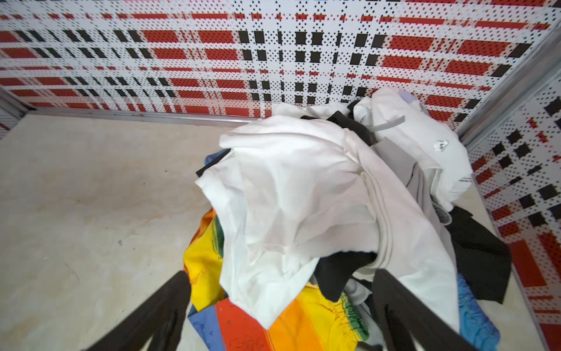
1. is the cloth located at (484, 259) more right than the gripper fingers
yes
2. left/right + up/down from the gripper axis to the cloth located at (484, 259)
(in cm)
right by 31 cm, down by 16 cm
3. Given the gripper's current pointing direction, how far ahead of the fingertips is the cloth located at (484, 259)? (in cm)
14 cm
